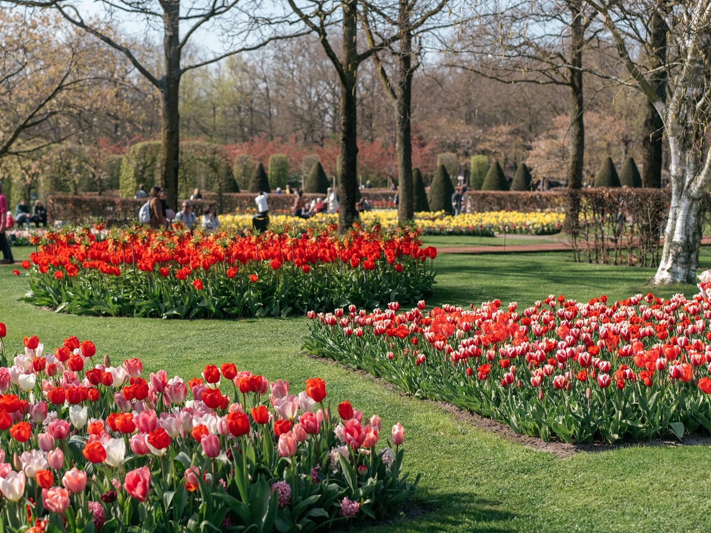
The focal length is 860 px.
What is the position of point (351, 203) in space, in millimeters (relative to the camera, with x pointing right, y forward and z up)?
(-71, 15161, 1117)

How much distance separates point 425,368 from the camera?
606 centimetres

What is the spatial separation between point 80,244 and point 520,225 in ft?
56.4

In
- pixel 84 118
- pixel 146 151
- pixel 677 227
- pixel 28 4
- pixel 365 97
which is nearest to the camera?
pixel 677 227

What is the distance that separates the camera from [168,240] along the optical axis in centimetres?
989

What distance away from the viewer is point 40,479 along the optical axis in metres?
2.87

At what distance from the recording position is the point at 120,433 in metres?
3.85

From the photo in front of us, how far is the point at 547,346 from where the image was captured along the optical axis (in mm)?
5367

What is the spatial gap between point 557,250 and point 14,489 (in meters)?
16.8

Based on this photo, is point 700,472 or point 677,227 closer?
point 700,472

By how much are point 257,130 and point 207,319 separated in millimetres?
54915

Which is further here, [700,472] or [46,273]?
[46,273]

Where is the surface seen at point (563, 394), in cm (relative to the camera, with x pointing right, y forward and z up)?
(121, 504, -74)

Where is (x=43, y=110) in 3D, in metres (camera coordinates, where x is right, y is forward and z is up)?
(-9.70, 26.49, 4.86)

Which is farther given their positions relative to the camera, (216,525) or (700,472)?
(700,472)

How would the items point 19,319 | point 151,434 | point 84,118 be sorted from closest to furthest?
point 151,434, point 19,319, point 84,118

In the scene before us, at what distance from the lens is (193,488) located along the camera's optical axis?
10.8ft

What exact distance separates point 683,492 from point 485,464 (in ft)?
3.29

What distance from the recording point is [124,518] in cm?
320

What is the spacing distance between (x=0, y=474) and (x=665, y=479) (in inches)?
124

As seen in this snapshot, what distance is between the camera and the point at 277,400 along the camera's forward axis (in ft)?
12.4

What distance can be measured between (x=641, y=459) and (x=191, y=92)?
5993 centimetres

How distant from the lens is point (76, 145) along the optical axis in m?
39.7
